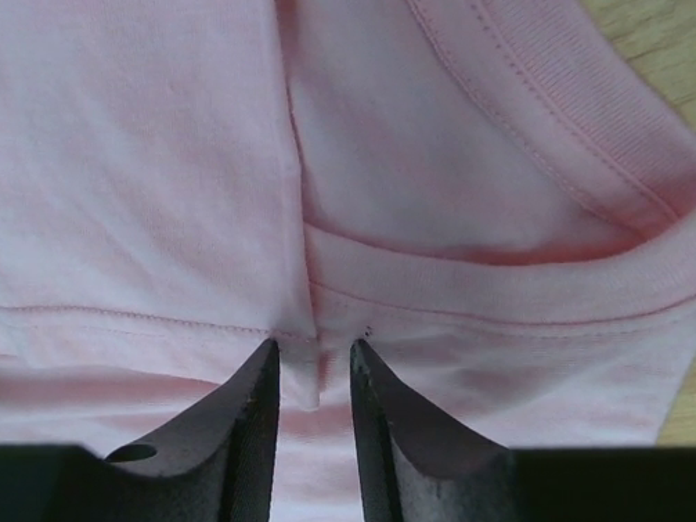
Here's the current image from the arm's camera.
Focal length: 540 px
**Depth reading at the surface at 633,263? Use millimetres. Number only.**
116

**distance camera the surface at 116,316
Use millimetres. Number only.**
153

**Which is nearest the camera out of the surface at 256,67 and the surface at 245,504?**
surface at 245,504

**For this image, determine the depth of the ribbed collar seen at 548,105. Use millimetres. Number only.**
104

